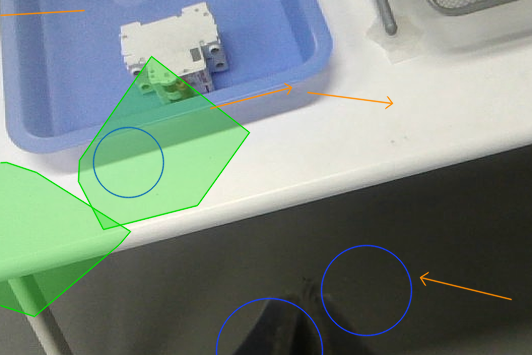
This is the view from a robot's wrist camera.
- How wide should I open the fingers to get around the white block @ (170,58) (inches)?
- Approx. 2.9 in.
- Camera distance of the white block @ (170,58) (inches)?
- Approx. 15.0 in.
